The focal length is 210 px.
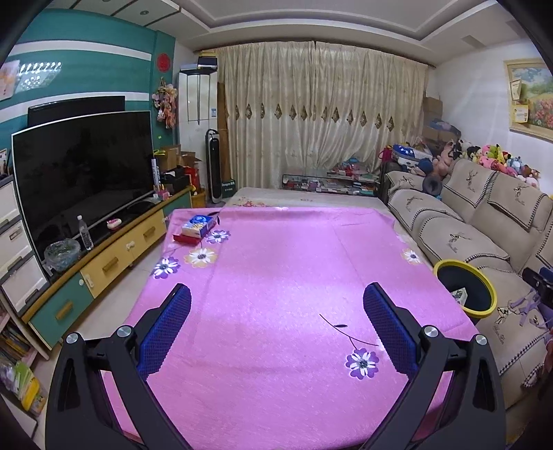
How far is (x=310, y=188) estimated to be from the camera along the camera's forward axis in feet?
8.71

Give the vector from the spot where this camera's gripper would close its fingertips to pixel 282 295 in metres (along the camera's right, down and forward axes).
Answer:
(0.014, 0.075, 0.205)

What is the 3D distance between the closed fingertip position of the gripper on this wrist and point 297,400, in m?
0.17

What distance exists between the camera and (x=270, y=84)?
243.2 centimetres

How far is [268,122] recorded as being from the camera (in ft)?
8.80

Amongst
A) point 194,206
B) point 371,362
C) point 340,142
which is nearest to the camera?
point 371,362

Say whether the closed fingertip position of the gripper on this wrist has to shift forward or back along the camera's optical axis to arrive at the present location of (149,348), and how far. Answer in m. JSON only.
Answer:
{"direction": "back", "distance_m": 0.070}

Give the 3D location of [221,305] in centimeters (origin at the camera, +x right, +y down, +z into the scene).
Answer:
(-8.3, 12.1, 31.1)

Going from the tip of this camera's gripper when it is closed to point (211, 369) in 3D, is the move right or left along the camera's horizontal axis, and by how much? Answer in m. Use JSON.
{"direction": "left", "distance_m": 0.077}

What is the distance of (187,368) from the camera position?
0.683 feet

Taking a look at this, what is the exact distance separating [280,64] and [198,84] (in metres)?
1.13

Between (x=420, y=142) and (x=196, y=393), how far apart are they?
3152 millimetres

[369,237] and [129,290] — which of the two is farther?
[129,290]

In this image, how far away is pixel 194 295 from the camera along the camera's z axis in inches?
12.80

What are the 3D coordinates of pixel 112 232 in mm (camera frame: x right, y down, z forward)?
(-1139, 31, 1182)

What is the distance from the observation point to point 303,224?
1.848ft

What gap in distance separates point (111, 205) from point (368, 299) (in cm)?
191.5

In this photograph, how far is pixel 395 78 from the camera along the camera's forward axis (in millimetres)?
2028

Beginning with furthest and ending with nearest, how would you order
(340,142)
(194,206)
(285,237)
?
(340,142), (194,206), (285,237)

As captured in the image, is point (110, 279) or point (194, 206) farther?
point (194, 206)

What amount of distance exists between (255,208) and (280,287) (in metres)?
0.29

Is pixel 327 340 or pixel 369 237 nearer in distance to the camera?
pixel 327 340

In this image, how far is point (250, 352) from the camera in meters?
0.24

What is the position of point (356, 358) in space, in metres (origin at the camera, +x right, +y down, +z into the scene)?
(0.107, 0.171, 0.226)

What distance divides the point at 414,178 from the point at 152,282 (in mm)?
2452

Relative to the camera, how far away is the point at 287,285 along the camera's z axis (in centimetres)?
35.9

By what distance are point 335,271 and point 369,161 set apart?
280.0 centimetres
